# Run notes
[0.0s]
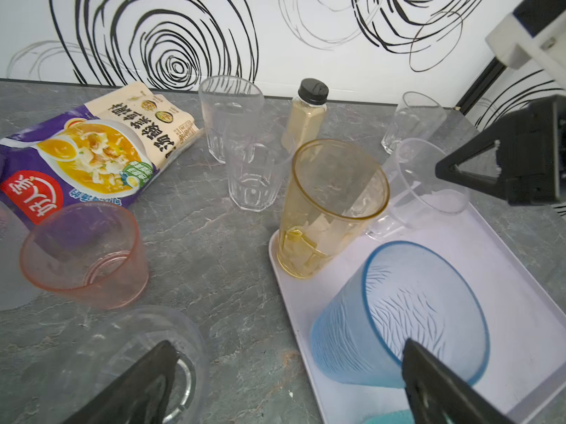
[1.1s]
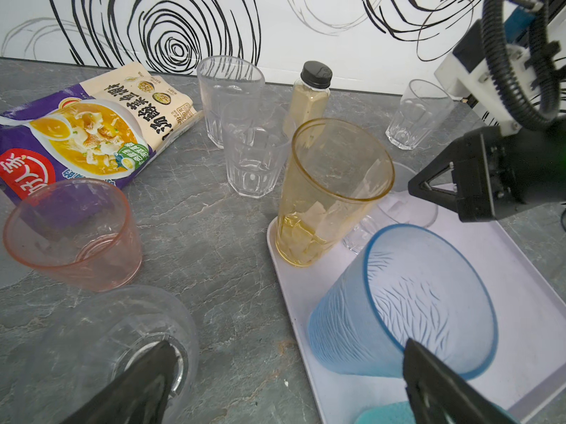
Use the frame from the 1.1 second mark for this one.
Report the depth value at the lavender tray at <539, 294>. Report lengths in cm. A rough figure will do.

33 cm

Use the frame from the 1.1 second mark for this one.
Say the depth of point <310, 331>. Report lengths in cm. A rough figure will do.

23 cm

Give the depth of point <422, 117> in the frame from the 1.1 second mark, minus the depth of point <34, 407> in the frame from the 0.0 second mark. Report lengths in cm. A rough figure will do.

22 cm

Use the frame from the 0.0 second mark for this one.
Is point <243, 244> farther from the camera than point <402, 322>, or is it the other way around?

point <243, 244>

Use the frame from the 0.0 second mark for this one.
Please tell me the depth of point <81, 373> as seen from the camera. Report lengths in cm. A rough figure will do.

20 cm

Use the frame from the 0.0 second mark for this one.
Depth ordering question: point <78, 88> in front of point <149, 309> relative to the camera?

nope

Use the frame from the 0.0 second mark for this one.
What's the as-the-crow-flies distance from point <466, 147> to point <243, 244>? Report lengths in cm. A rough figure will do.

25 cm

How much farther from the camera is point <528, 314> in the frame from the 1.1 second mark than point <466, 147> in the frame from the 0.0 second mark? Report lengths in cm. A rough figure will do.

9 cm

